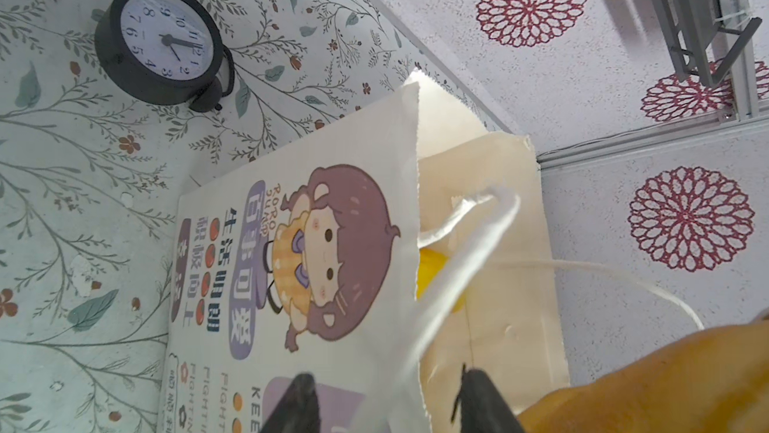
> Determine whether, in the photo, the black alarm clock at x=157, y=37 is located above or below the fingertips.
Above.
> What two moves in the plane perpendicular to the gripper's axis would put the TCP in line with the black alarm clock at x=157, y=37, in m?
0.190 m to the left, then 0.035 m up.
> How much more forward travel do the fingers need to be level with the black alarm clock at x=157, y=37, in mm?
273 mm.
